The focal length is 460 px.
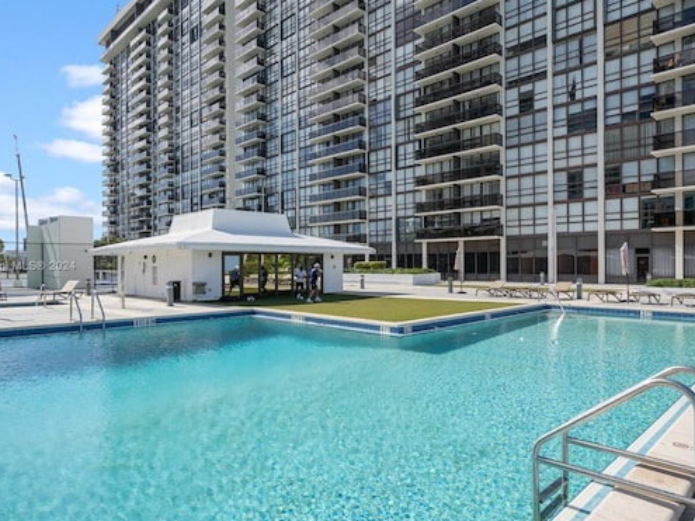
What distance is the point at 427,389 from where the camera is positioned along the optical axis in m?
7.52

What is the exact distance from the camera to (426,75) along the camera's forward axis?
4005cm

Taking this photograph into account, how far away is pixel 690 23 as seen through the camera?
90.0ft

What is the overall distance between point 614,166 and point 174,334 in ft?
99.2

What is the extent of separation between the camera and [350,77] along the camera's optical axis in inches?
1814

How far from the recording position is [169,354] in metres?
10.4

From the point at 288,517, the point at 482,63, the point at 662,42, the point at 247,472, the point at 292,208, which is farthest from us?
the point at 292,208

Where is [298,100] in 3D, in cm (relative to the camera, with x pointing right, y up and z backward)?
(-564, 1825, -5236)

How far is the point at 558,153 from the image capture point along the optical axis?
33.4m

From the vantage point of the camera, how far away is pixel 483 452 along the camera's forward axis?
16.7ft

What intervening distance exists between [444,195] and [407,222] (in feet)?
14.0

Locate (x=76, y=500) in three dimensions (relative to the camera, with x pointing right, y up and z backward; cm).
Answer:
(-249, -220, -414)

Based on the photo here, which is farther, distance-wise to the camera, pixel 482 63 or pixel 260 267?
pixel 482 63

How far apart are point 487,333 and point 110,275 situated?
38.5 metres

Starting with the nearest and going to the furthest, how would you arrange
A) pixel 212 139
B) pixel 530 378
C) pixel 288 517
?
pixel 288 517
pixel 530 378
pixel 212 139

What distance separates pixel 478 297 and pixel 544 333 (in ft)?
30.1

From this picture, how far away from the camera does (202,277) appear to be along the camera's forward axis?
1957cm

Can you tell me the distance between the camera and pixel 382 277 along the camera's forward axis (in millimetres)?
33437

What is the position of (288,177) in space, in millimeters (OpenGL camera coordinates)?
(-6905, 9643, -53356)

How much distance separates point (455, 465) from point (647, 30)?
3533 cm

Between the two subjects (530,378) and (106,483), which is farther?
(530,378)

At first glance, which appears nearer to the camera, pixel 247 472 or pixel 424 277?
pixel 247 472

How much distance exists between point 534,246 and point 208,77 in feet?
168
